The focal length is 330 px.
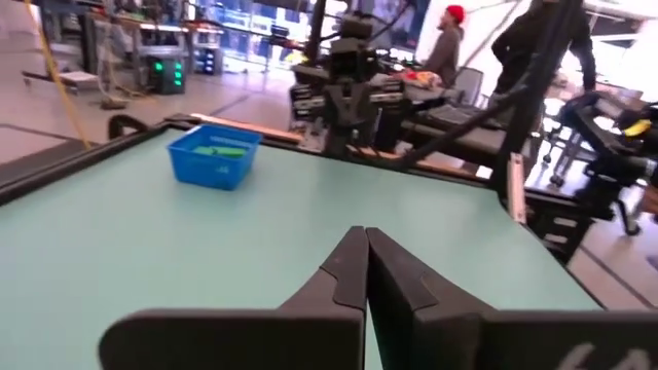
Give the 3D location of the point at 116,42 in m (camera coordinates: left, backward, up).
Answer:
(2.277, -3.489, 1.542)

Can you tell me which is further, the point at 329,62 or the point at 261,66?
the point at 261,66

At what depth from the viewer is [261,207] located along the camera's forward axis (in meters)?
0.48

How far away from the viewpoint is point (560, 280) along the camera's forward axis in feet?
1.50

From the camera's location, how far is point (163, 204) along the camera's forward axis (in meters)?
0.44

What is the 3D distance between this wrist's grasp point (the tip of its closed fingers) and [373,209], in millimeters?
441

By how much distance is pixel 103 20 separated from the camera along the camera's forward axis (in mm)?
3346

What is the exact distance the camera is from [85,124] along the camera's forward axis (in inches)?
106.60

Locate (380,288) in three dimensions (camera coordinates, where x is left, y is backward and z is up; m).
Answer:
(-0.012, -0.078, -0.024)

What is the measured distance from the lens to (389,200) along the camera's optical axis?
0.59m

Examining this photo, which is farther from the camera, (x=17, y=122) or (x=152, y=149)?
(x=17, y=122)

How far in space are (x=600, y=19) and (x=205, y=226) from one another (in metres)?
4.33

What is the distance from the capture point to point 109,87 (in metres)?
3.50

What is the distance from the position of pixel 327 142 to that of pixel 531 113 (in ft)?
1.39

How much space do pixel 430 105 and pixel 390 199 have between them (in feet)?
1.84

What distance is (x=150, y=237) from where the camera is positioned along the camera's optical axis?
370 mm

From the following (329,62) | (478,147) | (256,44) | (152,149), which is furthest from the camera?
(256,44)

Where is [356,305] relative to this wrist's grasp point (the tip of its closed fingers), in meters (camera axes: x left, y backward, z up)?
(0.006, 0.049, -0.002)

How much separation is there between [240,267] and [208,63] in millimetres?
4284

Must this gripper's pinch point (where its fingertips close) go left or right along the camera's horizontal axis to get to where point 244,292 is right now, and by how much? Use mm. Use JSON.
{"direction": "left", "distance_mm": 95}

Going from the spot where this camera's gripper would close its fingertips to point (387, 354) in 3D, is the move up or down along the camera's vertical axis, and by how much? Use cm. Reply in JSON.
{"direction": "down", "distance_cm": 1.9}

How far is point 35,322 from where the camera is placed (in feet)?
0.82

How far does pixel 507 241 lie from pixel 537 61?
0.37 m

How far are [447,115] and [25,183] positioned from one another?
94.5cm

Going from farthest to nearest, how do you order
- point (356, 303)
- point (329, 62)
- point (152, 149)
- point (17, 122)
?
point (17, 122)
point (152, 149)
point (329, 62)
point (356, 303)

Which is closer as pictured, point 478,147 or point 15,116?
point 478,147

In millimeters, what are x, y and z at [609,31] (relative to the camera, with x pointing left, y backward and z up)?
(-2695, -3199, 1523)
